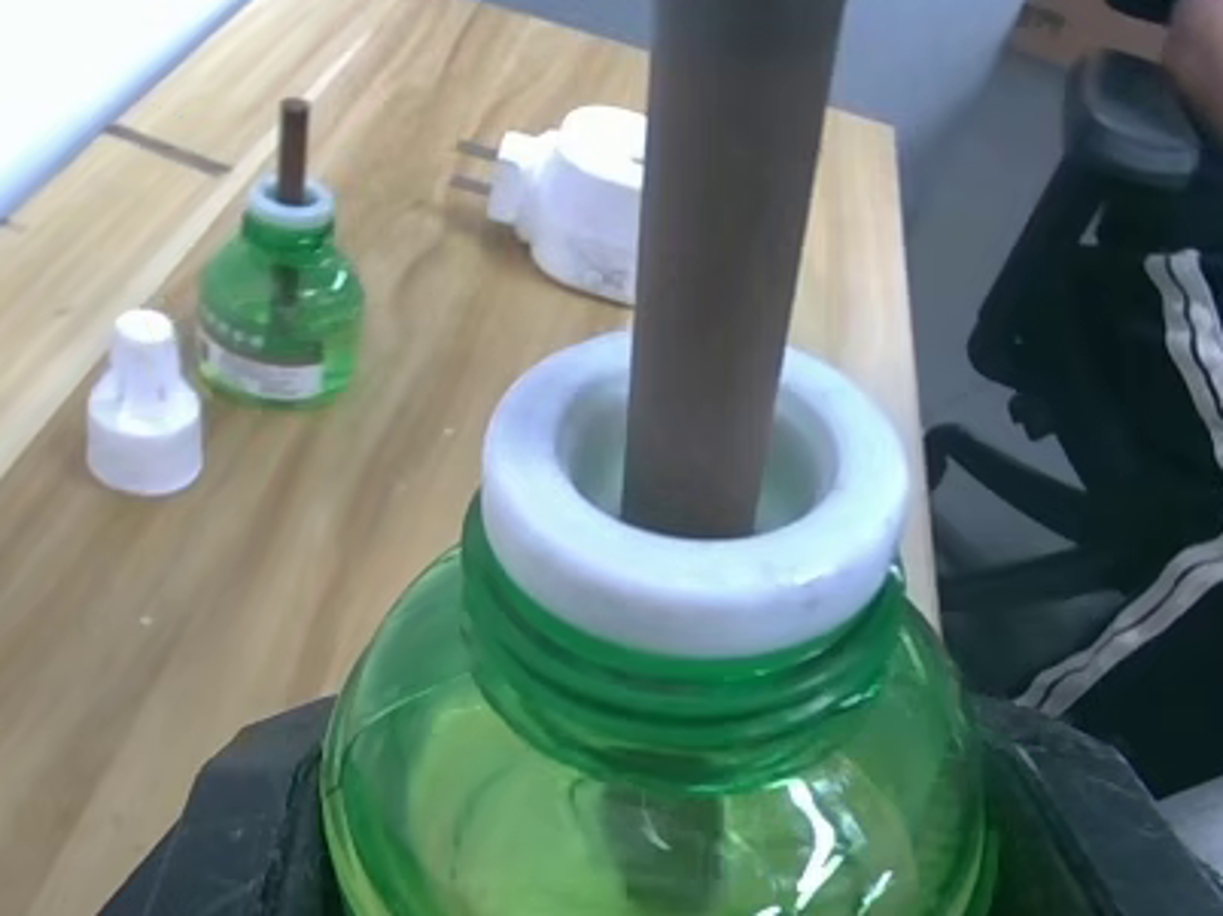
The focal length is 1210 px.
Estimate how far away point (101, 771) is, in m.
0.213
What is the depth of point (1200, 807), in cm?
34.4
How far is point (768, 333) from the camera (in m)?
0.060
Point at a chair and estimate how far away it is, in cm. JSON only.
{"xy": [1133, 126], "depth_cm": 82.3}
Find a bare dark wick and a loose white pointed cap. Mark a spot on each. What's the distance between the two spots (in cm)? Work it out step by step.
Bare dark wick: at (293, 147), depth ≈ 27.2 cm
Loose white pointed cap: at (144, 409), depth ≈ 25.9 cm
Offset across the image ≈ 6.9 cm
Depth offset = 27.2 - 25.9 = 1.3 cm
Distance = √(offset across the image² + depth offset²) = √(6.9² + 1.3²) = 7.0 cm
